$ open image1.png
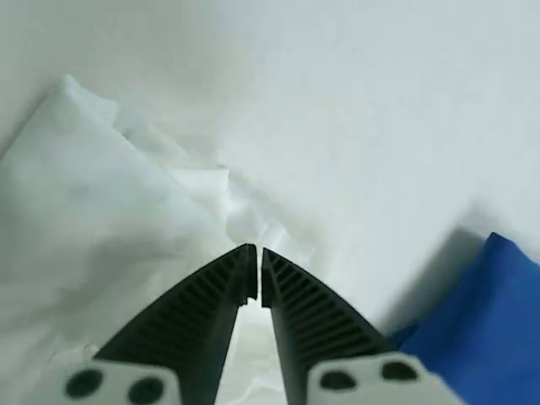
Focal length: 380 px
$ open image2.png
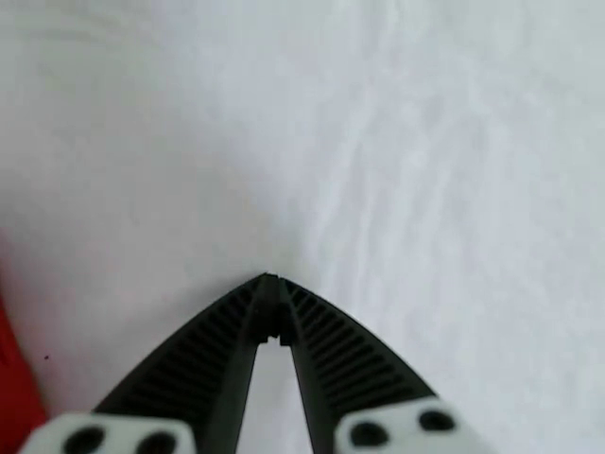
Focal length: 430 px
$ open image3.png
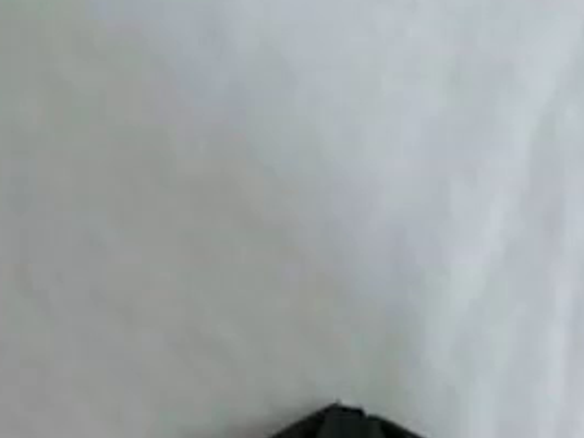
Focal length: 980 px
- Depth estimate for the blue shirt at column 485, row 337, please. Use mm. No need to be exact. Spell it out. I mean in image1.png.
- one hundred eighty-five millimetres
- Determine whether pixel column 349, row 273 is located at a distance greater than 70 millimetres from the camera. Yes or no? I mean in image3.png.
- yes
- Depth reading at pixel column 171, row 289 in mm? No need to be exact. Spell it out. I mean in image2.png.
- one hundred forty-five millimetres
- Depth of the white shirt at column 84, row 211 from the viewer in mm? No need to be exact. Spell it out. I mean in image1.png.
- one hundred eighty-seven millimetres
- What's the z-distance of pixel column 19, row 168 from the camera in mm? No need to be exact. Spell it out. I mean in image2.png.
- one hundred thirty-six millimetres
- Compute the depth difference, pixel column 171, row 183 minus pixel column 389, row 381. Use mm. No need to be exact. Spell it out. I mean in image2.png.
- fifty millimetres
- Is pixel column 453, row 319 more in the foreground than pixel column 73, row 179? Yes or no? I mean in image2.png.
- no
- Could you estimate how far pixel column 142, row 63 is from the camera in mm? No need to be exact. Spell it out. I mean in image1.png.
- one hundred eighty-two millimetres
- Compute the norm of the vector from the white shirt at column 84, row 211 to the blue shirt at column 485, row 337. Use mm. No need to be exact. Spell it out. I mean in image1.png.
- two hundred five millimetres
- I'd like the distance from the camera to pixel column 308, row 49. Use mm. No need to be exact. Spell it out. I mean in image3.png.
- one hundred forty-four millimetres
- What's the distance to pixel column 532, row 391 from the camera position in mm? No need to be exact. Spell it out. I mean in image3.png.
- one hundred forty-eight millimetres
